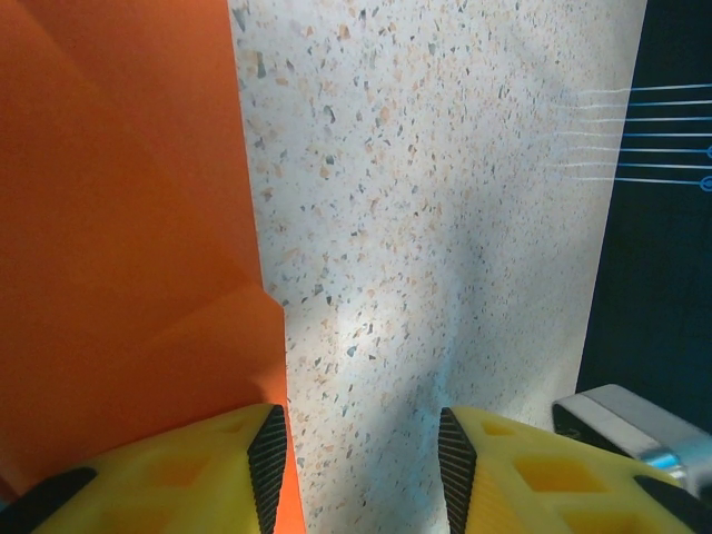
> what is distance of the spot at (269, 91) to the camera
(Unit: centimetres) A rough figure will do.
Approximately 9 centimetres.
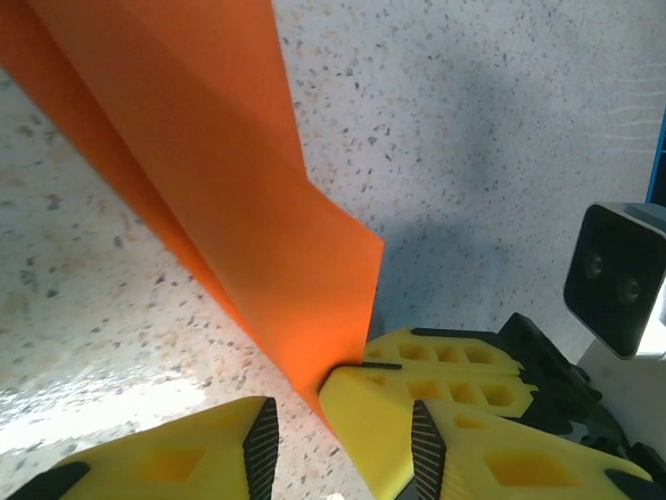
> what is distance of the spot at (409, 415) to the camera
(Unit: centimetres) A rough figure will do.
Approximately 12 centimetres.
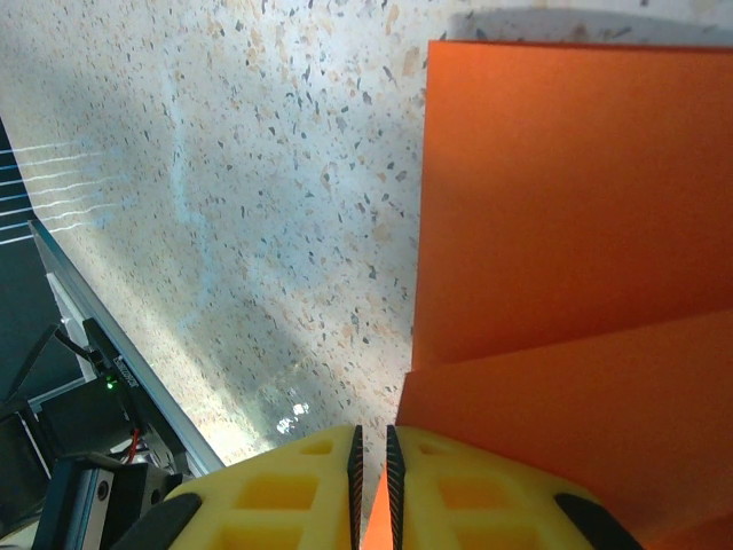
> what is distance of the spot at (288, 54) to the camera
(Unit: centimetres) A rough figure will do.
Approximately 10 centimetres.
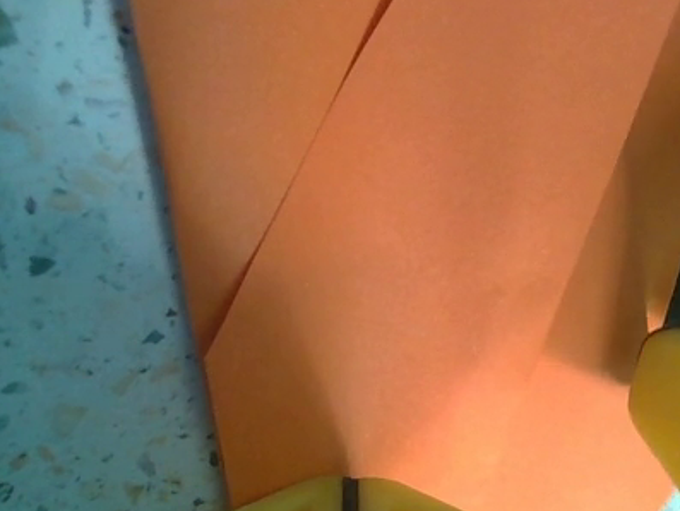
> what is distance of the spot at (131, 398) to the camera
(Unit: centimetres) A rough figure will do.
Approximately 7 centimetres.
